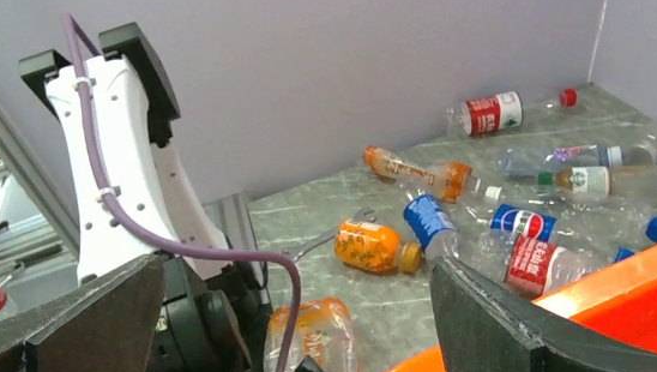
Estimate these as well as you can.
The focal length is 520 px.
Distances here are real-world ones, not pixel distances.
**Next, the distance between the point at (419, 175) and the point at (341, 359). Tell me briefly.**
Estimated: 35 cm.

**the depth at the point at (90, 275)? Answer in a sentence.**
I'd estimate 30 cm.

**Give me the depth of the point at (341, 359). Answer in a sentence.**
I'd say 58 cm.

**is the point at (80, 15) more distant from the lens than the point at (29, 253)**
no

**Of the point at (4, 17) and the point at (585, 9), which has the smaller depth? Answer in a sentence.**
The point at (4, 17) is closest.

**Estimate the distance that separates the point at (4, 17) and the point at (585, 9). Tell me briefly.**
Looks like 94 cm.

**what is distance between the point at (80, 15) and the point at (29, 253)
Tell me briefly.**
About 48 cm, straight-line.

**Can you tell if the point at (419, 175) is more than 200 cm away from the camera?**
no

